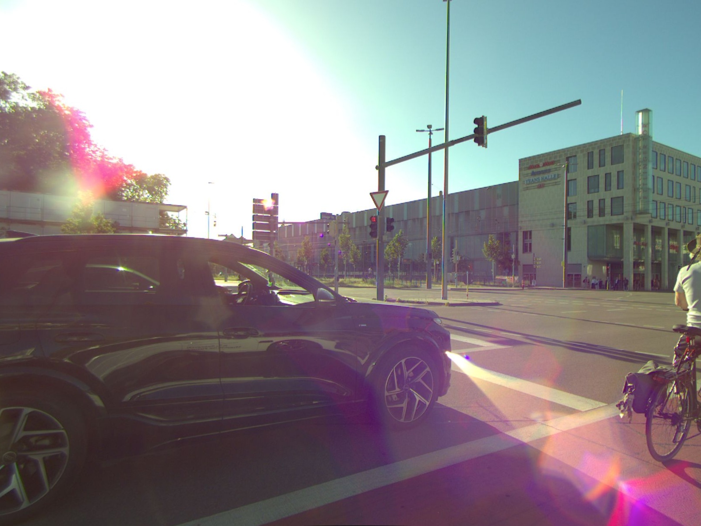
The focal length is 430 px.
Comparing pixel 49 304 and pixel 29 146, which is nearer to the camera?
pixel 49 304

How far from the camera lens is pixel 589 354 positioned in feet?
23.7

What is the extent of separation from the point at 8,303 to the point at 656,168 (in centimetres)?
7917

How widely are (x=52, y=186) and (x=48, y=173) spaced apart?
831 cm

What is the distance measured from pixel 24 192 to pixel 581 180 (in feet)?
228

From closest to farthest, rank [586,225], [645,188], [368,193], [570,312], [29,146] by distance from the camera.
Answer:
[570,312], [368,193], [29,146], [645,188], [586,225]

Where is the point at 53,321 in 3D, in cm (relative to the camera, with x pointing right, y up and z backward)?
(-172, -33, -254)

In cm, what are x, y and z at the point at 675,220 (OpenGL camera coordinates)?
(5121, 642, -6685)

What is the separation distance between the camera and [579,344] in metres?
8.18

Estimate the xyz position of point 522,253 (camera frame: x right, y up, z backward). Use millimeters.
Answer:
(29092, 1563, -72393)

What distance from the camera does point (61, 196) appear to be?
138ft

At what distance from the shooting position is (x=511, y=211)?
74.6 m

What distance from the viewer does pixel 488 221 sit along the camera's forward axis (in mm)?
78630

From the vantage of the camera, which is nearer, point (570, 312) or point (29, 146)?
point (570, 312)

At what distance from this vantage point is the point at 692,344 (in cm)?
354

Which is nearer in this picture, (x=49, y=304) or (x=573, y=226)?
(x=49, y=304)

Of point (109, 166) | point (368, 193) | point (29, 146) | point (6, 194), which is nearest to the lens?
point (368, 193)

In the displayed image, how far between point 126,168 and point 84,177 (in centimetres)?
1920

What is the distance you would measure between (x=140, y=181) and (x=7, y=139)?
856 inches

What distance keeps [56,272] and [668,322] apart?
4.51 metres

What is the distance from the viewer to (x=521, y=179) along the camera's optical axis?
7283 cm

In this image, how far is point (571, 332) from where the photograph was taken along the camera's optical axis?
9.54 metres

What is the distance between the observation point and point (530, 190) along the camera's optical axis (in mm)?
71457
